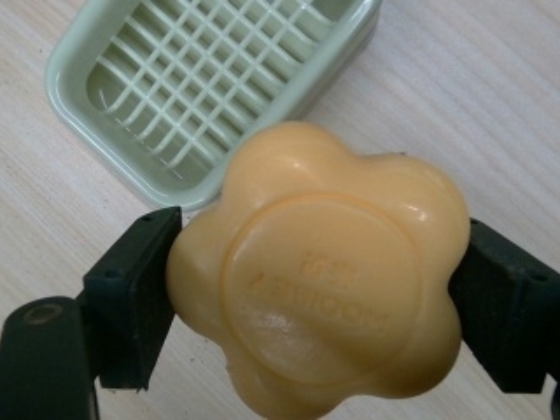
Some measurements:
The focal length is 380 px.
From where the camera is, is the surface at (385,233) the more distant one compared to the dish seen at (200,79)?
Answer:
no
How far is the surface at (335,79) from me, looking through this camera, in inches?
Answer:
approximately 6.2 in
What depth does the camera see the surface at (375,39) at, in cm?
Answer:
approximately 15.9 cm
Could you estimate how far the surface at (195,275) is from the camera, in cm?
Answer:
approximately 7.6 cm
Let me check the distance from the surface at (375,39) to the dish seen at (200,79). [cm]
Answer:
approximately 7.5 cm
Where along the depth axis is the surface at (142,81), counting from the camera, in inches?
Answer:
approximately 6.2 in
